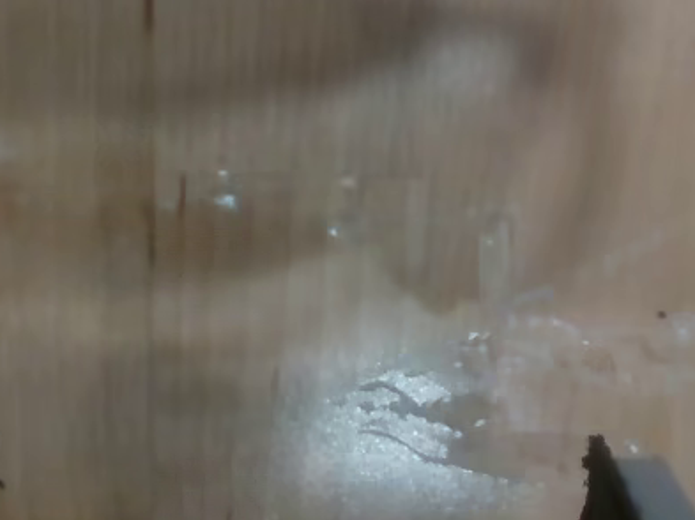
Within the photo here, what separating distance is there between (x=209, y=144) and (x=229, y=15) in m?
0.02

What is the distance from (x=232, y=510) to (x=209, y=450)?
0.01 m

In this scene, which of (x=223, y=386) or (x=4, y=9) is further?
(x=223, y=386)

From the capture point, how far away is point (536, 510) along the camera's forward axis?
7.44 inches

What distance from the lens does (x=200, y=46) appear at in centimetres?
15.8

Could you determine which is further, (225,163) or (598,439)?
(598,439)

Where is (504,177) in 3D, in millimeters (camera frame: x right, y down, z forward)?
(25, -13, 171)

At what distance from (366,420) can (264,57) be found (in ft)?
0.20

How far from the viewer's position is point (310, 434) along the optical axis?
0.588ft

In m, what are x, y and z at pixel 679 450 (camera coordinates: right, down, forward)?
(0.056, 0.032, 0.190)

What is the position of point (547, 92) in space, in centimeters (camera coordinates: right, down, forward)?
(3.1, -2.6, 16.8)

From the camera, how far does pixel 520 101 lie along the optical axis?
0.17 m

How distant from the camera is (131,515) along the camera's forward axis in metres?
0.18

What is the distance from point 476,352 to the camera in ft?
0.59

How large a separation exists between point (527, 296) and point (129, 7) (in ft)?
0.26

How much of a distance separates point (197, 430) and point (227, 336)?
17 millimetres

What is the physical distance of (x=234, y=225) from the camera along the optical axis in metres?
0.17

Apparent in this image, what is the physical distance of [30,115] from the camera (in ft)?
0.52

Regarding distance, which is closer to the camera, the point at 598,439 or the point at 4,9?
the point at 4,9

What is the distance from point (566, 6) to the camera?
16.4 centimetres

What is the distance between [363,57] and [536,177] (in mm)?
34
